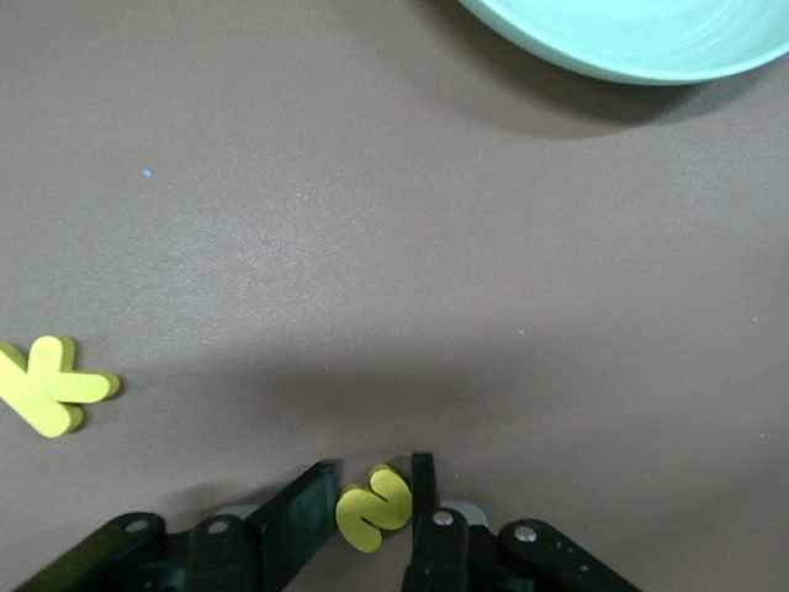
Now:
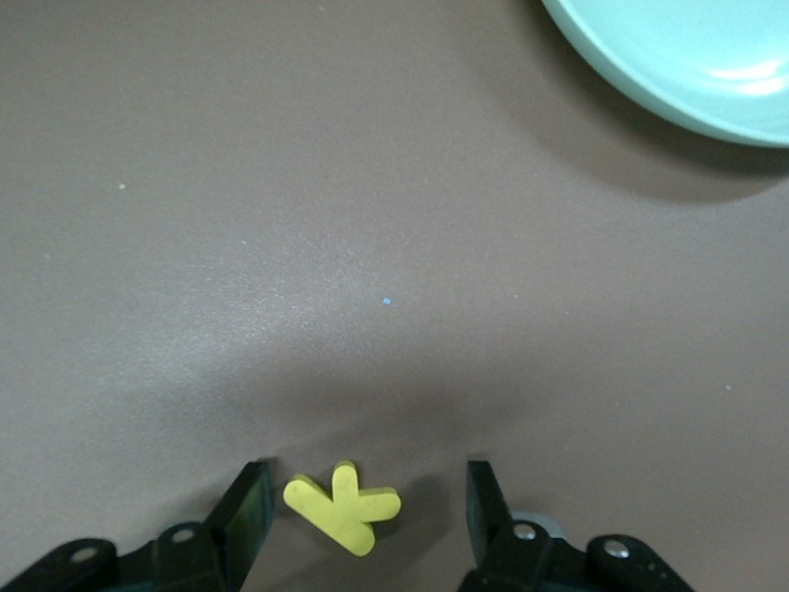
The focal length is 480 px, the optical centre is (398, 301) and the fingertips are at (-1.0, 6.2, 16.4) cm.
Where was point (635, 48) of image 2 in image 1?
out of view
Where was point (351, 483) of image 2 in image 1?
[53, 355]
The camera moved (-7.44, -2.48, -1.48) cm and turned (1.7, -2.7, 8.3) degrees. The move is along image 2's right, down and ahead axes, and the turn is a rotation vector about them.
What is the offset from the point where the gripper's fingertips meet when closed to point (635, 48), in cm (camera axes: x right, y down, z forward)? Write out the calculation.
In image 1: out of view, so can't triangulate
Depth ≈ 18.3 cm
Right of the camera ≈ 9.2 cm
Down from the camera ≈ -9.8 cm
From the fingertips = (right, down, depth) - fingertips = (9.2, -9.8, 18.3) - (-1.0, 6.2, 16.4) = (10.2, -16.0, 1.9) cm
Would the fingertips close on that exact spot? no
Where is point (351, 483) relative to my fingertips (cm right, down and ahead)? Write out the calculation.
In image 1: (53, 355)
Lens distortion: small
Without the rotation = (53, 355) rotated by (-1.7, 2.7, -8.3) degrees = (96, 414)
Shift in x = 96 - 351 = -255 px
Pixels from centre = 96 - 398 = -302 px
Depth = (focal length × move right - pixels from centre × move ahead) / shift = (480 × (-7.44) - (-302) × (-1.48)) / (-255) = (-3571.2 - 446.96) / (-255) = -4018.16 / (-255) = 15.8 cm
Right of the camera = (x - centre x) × depth / focal length = (351 - 398) × 15.8 / 480 = -1.5 cm
Down from the camera = (y - centre y) × depth / focal length = (483 - 301) × 15.8 / 480 = 6.0 cm
From the fingertips = (right, down, depth) - fingertips = (-1.5, 6.0, 15.8) - (-1.0, 6.2, 16.4) = (-0.5, -0.2, -0.6) cm
Would the fingertips close on that exact spot? yes
